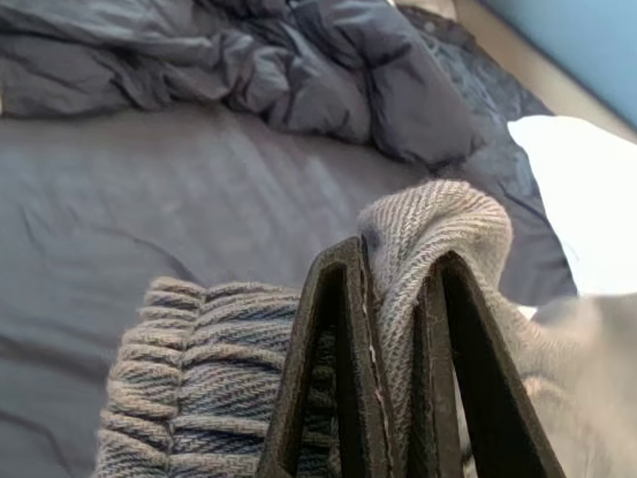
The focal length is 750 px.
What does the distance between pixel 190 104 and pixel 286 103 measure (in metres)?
0.184

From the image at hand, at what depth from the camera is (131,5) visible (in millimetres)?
1330

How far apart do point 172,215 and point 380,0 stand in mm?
680

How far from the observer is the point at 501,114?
2.099m

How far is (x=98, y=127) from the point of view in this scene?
4.010ft

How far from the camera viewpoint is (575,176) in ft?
5.908

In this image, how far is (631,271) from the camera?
151.5 centimetres

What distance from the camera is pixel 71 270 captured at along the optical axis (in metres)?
0.938

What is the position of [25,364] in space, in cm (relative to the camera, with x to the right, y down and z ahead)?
(-31.2, 13.5, 79.5)

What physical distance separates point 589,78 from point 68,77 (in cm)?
151.3

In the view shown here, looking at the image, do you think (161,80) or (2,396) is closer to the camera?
(2,396)

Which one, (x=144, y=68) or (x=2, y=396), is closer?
(x=2, y=396)

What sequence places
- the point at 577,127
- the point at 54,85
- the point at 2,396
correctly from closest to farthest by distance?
1. the point at 2,396
2. the point at 54,85
3. the point at 577,127

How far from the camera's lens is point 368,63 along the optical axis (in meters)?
1.531

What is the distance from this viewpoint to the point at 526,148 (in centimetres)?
193.6

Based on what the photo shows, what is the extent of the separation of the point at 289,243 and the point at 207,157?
0.753ft

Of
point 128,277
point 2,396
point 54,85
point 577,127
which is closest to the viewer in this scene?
point 2,396

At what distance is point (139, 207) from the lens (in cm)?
110.1

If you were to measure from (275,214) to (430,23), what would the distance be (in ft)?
4.614

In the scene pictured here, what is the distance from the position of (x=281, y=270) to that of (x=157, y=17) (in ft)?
1.822

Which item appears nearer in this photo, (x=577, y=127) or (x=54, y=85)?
(x=54, y=85)

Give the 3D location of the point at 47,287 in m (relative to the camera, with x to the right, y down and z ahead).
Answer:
(-0.325, 0.059, 0.900)

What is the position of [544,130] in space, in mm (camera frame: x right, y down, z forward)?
(590, -279, 1981)
